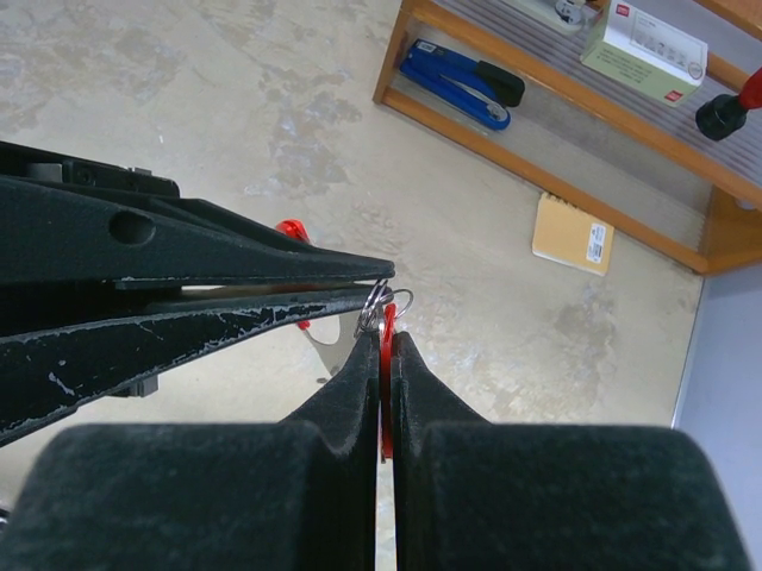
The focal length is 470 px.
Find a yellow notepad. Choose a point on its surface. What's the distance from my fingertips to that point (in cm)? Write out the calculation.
Where the fingertips would meet: pixel (385, 341), depth ≈ 15.0 cm
Yellow notepad: pixel (573, 238), depth ≈ 58.5 cm
Ahead = object depth - fingertip depth = 58.5 - 15.0 = 43.5 cm
Right of the fingertips ≈ 23.2 cm
Down from the fingertips ≈ -8.3 cm
Straight-line distance = sqrt(ahead^2 + right^2 + down^2) = sqrt(43.5^2 + 23.2^2 + (-8.3)^2) = 50.0 cm
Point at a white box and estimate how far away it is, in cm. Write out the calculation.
Location: (634, 48)
Opposite edges: (593, 27), (701, 81)
Size in the image = sqrt((701 - 593)^2 + (81 - 27)^2) = 121 px
Real size ≈ 11.6 cm
Distance from the camera = focal length * real size / size in the image = 470 * 11.6 / 121 = 45.1 cm
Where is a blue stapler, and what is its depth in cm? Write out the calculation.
Location: (480, 88)
Opposite edges: (450, 103), (471, 60)
Size in the image = sqrt((471 - 450)^2 + (103 - 60)^2) = 48 px
Real size ≈ 5.5 cm
Distance from the camera = focal length * real size / size in the image = 470 * 5.5 / 48 = 53.9 cm
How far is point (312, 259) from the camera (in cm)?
13.8
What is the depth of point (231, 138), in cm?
52.6
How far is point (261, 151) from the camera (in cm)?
53.0
